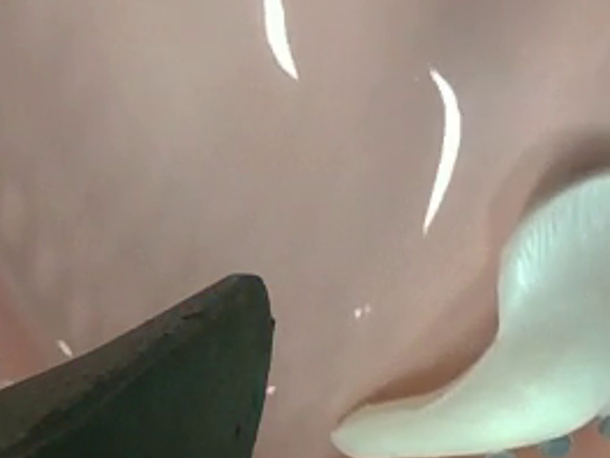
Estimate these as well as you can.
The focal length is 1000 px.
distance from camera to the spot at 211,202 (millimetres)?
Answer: 228 mm.
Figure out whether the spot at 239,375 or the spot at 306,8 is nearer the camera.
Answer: The spot at 239,375.
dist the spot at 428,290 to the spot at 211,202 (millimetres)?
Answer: 53 mm.
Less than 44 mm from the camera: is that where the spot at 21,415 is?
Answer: No.
